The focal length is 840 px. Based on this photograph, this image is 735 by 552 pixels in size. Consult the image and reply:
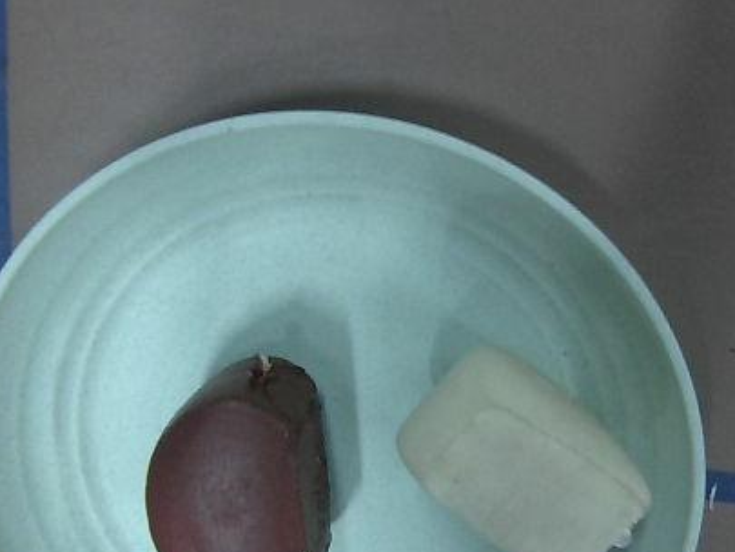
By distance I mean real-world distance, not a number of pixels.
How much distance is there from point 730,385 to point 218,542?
145mm

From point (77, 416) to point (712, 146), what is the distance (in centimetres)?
19.2

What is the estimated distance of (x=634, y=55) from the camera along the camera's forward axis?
0.212 meters

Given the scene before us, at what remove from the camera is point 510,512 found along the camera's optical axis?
0.643 feet

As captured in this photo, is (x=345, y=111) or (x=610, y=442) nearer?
(x=610, y=442)

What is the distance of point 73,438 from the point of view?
0.821 feet

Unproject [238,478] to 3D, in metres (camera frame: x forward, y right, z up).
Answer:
(0.205, -0.031, -0.049)

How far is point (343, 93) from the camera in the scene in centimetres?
22.4

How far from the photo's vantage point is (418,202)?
0.220 meters

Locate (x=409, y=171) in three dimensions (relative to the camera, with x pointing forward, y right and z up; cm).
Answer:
(21.1, 1.1, 2.6)

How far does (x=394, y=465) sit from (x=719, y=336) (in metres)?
0.100

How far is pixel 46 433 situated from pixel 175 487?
59 millimetres

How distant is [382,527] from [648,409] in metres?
0.088

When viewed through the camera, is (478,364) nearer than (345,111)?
Yes

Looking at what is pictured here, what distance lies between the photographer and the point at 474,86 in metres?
0.219

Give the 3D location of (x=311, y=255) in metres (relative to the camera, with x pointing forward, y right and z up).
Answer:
(0.232, -0.015, 0.006)

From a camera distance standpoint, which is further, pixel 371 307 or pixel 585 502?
pixel 371 307

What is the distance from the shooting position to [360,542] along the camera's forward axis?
0.252 metres

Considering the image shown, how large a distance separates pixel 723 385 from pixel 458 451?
8.8 centimetres

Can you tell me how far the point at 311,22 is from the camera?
0.221 m

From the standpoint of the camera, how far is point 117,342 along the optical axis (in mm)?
243
